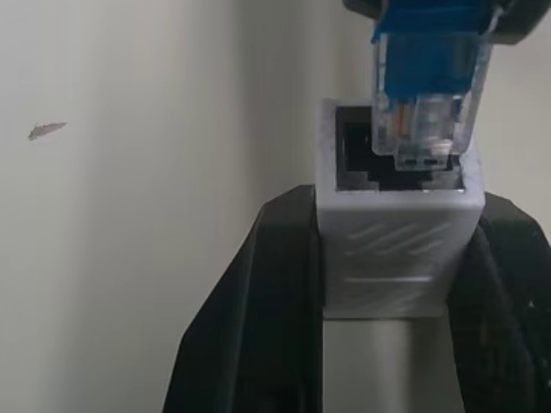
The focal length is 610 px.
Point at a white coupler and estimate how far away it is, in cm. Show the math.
Pixel: (397, 237)
Edges: (317, 210), (482, 210)
Span in pixels = 482 - 317 = 165 px
Actual span: about 2.0 cm
Distance = focal length * actual span / span in pixels = 610 * 2.0 / 165 = 7.4 cm
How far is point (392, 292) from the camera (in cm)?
9.0
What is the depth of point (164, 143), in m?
0.116
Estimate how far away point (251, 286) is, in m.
0.067
